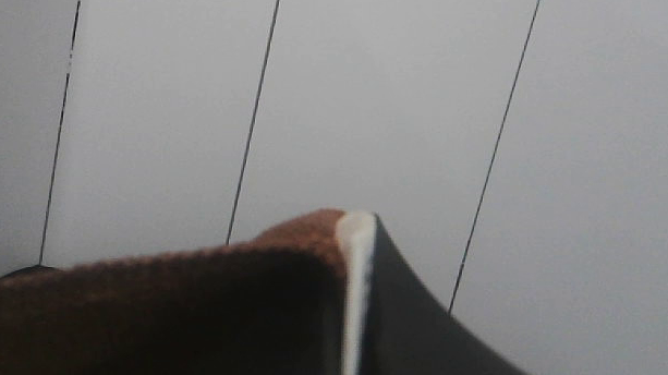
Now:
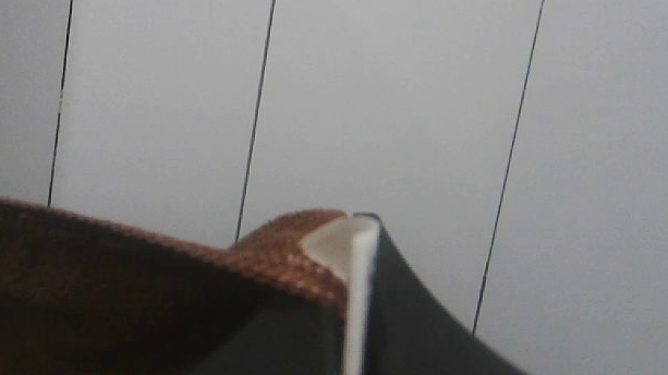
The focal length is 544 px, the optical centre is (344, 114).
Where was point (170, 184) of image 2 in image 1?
[174, 169]
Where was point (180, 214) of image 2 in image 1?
[183, 197]
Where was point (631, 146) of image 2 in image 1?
[608, 149]
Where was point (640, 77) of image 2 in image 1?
[619, 85]
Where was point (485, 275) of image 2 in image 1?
[468, 262]
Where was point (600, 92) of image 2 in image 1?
[582, 97]
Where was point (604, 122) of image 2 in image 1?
[584, 126]
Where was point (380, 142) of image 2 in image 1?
[375, 137]
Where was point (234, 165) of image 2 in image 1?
[236, 153]
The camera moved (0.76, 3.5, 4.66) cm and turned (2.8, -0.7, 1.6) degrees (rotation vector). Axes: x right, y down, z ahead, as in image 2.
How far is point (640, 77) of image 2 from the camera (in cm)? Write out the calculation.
Same point in image 1: (619, 85)
Lens distortion: small
With the camera's turn undone = (619, 85) rotated by (-2.8, 0.7, -1.6) degrees = (626, 104)
Shift in y = 104 - 77 = 27 px
Pixels from centre = 104 - 114 = -10 px
Depth = (focal length × move down - pixels from centre × move ahead) / shift = (544 × 3.5 - (-10) × 4.66) / 27 = (1904 - (-46.6)) / 27 = 1950.6 / 27 = 72.2 cm
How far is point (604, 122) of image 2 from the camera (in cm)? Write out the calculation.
Same point in image 1: (584, 126)
Lens distortion: small
With the camera's turn undone = (584, 126) rotated by (-2.8, 0.7, -1.6) degrees = (593, 146)
Shift in y = 146 - 122 = 24 px
Pixels from centre = 146 - 114 = 32 px
Depth = (focal length × move down - pixels from centre × move ahead) / shift = (544 × 3.5 - 32 × 4.66) / 24 = (1904 - 149.12) / 24 = 1754.88 / 24 = 73.1 cm
